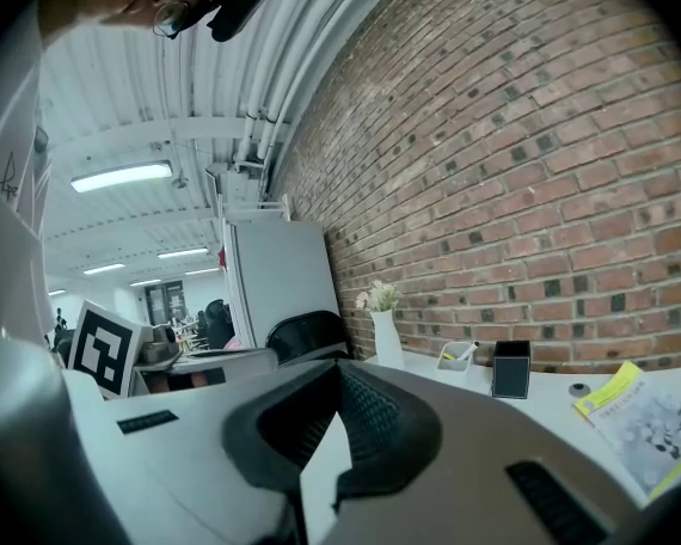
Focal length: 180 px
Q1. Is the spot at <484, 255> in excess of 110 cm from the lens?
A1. No

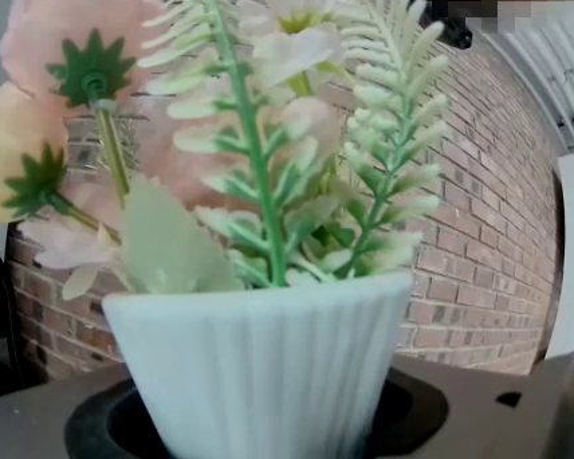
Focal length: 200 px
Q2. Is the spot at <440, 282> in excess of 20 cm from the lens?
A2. Yes

